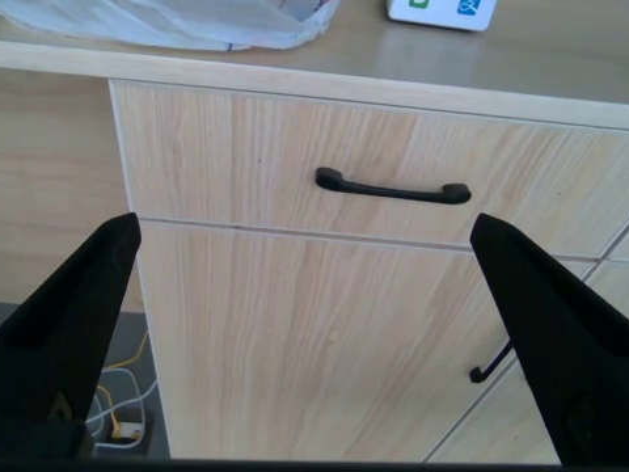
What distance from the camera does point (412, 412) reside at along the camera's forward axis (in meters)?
0.65

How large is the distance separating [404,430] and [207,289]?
42.5cm

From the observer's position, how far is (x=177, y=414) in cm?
64.2

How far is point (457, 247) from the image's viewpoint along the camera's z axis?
423 millimetres

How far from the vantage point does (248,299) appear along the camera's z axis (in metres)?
0.46

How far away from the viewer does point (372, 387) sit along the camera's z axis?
0.60 metres

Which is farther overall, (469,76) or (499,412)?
(499,412)

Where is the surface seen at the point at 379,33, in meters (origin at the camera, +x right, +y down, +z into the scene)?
(0.055, -0.176, 0.389)

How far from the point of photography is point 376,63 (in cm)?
33.2

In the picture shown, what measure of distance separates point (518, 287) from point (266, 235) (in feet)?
1.00

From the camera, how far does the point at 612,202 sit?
1.297 feet

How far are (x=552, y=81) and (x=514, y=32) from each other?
13.0cm

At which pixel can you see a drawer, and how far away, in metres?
[250, 156], 0.346 metres

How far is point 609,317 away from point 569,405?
0.063 feet

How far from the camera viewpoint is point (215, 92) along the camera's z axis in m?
0.31

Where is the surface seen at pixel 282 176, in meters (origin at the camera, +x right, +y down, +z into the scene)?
(-0.027, -0.049, 0.359)

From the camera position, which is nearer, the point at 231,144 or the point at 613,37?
the point at 231,144

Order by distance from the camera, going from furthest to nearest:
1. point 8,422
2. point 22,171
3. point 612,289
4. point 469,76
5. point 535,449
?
point 22,171 → point 535,449 → point 612,289 → point 469,76 → point 8,422
